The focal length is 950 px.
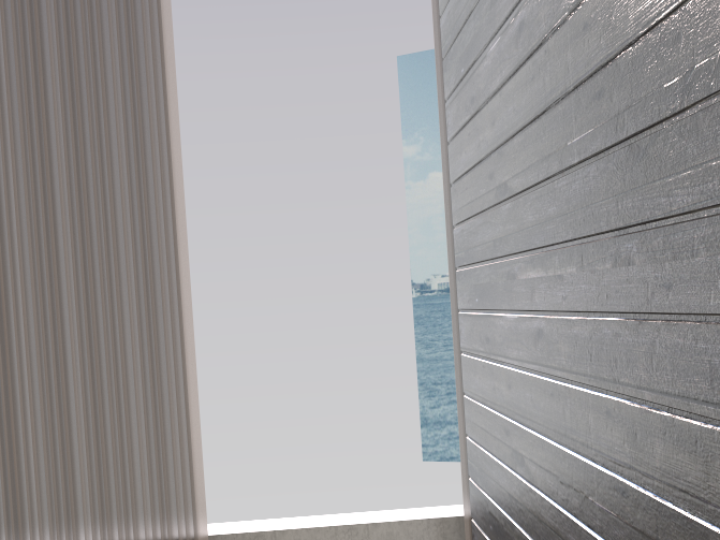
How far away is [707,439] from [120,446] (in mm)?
2464

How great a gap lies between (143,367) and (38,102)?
0.98 m

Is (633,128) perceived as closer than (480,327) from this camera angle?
Yes

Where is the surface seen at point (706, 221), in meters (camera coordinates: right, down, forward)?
(0.41, -0.06, 1.14)

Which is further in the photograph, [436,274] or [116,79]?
[436,274]

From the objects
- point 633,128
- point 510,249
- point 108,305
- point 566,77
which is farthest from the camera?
point 108,305

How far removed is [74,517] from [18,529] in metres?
0.20

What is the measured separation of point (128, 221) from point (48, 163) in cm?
33

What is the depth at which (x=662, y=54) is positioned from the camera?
125 centimetres

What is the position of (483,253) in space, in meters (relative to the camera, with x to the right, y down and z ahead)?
(0.32, -0.04, 2.46)

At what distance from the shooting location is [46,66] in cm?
330

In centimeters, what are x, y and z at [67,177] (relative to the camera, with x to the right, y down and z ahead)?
(-101, -32, 327)

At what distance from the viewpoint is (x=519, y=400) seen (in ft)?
7.02

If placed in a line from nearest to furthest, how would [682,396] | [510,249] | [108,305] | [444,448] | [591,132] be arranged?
[682,396]
[591,132]
[510,249]
[108,305]
[444,448]

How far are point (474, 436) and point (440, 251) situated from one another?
3152 cm

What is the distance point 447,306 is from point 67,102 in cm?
3103

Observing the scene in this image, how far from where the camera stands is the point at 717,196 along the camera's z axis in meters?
1.11

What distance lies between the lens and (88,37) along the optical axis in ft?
10.8

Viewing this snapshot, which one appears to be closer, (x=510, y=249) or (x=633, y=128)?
(x=633, y=128)

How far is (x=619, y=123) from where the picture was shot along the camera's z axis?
1.42 meters

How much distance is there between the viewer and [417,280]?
113ft

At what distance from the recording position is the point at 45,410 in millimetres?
3240

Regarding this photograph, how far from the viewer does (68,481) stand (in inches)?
128
